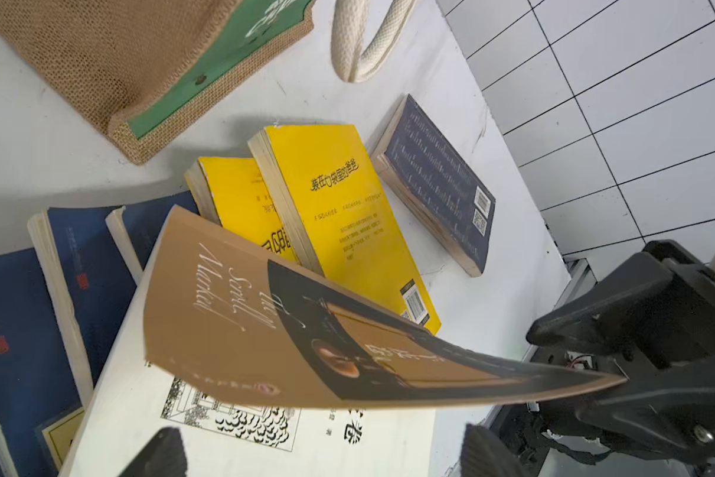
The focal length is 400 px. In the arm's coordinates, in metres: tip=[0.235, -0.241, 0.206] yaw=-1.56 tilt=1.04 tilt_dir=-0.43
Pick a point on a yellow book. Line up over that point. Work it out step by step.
Yellow book: at (316, 168)
Where the gripper would land: (129, 425)
Offset right in the image: about 0.104 m
Offset up in the image: about 0.178 m
Image right, in the arm's axes = (cos(yaw), sin(yaw)) = (cos(-1.56), sin(-1.56)) = (0.011, -1.000)
Image up, in the arm's axes = (-sin(yaw), cos(yaw)) = (1.000, 0.011)
Move = offset right * image right + offset up * image up = 0.104 * (0.011, -1.000) + 0.178 * (1.000, 0.011) = (0.179, -0.102) m
New position = tip + move = (0.235, -0.241) + (0.179, -0.102) = (0.414, -0.343) m
Distance to move = sqrt(0.179^2 + (-0.102)^2) = 0.206 m
Lined up to begin with (within 0.02 m)? 0.206 >= 0.02, so no
